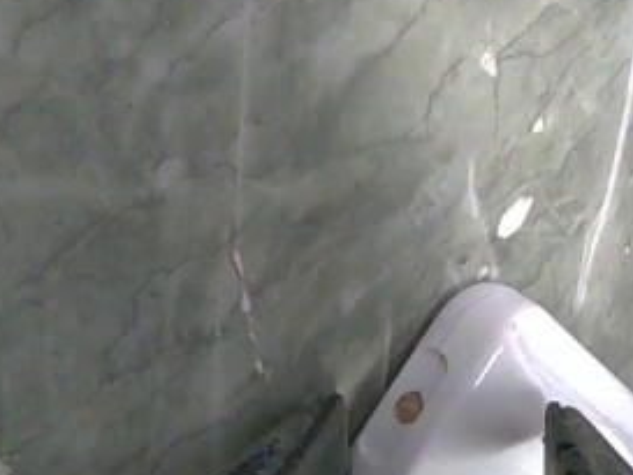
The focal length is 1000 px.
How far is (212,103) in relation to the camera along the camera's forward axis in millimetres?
120

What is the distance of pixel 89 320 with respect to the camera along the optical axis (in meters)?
0.121

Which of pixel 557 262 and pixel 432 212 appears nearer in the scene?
pixel 432 212

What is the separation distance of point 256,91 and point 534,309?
0.063m

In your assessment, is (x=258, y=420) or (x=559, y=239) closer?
(x=258, y=420)

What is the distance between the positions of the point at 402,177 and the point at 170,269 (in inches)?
1.46

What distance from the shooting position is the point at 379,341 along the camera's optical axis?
0.504ft

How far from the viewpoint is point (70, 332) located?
12.0 centimetres

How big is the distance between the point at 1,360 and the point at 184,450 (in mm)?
31

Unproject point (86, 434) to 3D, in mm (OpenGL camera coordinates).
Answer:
(-27, -24, -126)

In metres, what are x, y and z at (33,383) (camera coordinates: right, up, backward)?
(-0.032, -0.017, -0.119)

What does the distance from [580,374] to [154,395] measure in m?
0.074

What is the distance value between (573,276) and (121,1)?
0.103 metres

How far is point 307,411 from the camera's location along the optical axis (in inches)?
5.45

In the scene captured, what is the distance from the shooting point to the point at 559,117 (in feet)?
0.526

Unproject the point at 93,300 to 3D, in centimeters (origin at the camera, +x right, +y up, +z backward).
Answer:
(-2.5, -0.7, -12.0)

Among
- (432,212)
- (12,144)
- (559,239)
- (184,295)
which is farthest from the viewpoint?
(559,239)

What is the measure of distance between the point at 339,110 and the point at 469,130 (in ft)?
0.084

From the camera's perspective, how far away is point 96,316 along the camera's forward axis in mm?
121

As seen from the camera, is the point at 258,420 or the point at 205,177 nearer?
the point at 205,177

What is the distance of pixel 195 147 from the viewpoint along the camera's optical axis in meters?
0.121

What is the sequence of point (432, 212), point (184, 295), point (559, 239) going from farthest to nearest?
point (559, 239) > point (432, 212) > point (184, 295)

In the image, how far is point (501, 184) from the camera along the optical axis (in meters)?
0.158
